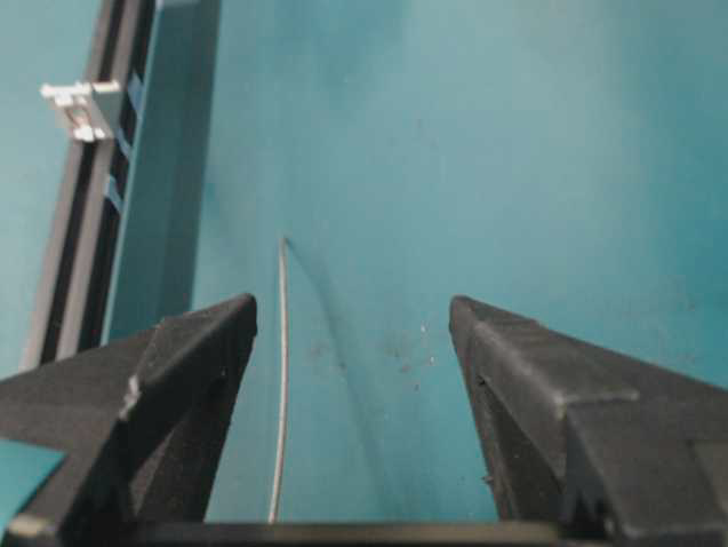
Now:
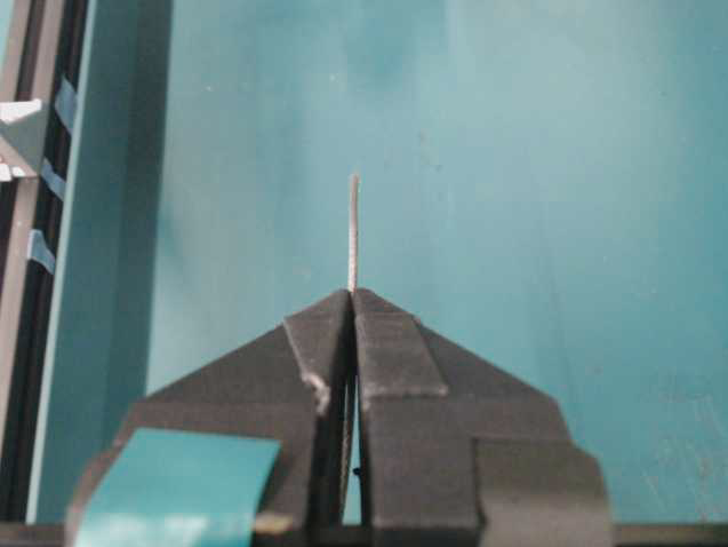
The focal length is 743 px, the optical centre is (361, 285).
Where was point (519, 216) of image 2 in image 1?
[496, 183]
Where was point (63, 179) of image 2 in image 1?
[130, 147]
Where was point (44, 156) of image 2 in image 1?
[119, 124]
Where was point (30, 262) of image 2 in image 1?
[106, 199]
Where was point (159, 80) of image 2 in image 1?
[206, 81]
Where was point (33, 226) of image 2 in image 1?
[109, 173]
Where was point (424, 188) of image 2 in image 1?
[419, 161]
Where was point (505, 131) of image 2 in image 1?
[486, 119]
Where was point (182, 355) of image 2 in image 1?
[220, 285]
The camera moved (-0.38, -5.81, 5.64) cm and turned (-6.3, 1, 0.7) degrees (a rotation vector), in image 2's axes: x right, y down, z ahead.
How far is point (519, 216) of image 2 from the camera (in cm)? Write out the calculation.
In image 1: (496, 183)
Lens distortion: small
Corrected for the turn = (496, 183) rotated by (6.3, -1, -0.7) degrees = (484, 97)
Disparity in y = 97 − 216 = -119 px
Pixels from centre = 97 − 285 = -188 px
Depth = (focal length × move down − pixels from centre × move ahead) ÷ disparity = (743 × (-5.81) − (-188) × 5.64) ÷ (-119) = (-4316.83 − (-1060.32)) ÷ (-119) = -3256.51 ÷ (-119) = 27.4 cm
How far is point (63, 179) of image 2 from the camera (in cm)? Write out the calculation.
In image 1: (130, 147)
Lens distortion: small
Corrected for the turn = (130, 147) rotated by (6.3, -1, -0.7) degrees = (107, 62)
Disparity in y = 62 − 179 = -117 px
Pixels from centre = 62 − 285 = -223 px
Depth = (focal length × move down − pixels from centre × move ahead) ÷ disparity = (743 × (-5.81) − (-223) × 5.64) ÷ (-117) = (-4316.83 − (-1257.72)) ÷ (-117) = -3059.11 ÷ (-117) = 26.1 cm
